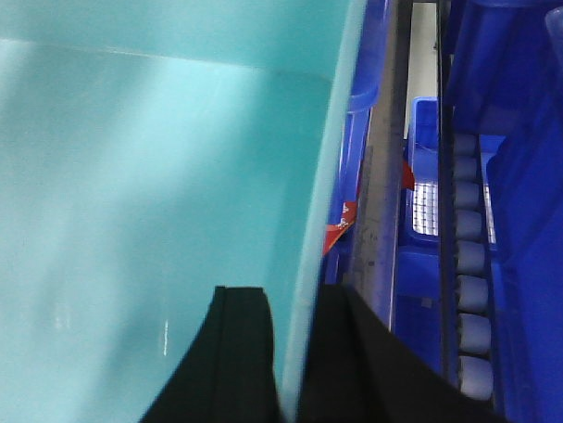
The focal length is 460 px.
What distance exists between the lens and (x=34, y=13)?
219 millimetres

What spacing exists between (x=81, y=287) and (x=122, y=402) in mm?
54

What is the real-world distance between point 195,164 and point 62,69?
9.0 cm

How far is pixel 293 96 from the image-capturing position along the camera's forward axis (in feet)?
0.74

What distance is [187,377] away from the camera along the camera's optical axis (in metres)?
0.08

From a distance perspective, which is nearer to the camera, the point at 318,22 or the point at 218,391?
the point at 218,391

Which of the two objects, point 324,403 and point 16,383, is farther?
point 16,383

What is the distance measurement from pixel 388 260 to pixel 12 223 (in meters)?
0.28

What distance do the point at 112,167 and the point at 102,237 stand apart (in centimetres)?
3.3

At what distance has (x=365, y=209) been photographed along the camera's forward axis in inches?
15.88

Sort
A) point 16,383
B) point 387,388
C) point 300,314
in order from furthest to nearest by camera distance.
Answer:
point 16,383 → point 300,314 → point 387,388

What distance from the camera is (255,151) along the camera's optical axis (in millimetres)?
215

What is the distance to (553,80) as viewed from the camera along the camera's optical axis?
0.35 meters

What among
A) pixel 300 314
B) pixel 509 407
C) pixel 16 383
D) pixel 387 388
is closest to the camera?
pixel 387 388

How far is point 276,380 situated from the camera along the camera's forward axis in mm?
83

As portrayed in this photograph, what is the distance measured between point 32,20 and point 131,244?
0.402 ft

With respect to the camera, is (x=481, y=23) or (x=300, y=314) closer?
(x=300, y=314)

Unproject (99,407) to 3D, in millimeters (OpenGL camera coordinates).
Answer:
(-77, -83, -200)

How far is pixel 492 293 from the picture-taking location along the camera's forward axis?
1.299 ft

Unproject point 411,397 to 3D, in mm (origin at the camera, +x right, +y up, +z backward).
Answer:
(20, -28, -72)

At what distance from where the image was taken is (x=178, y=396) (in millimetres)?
75

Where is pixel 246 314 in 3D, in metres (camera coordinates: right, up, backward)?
(-0.007, -0.022, -0.100)
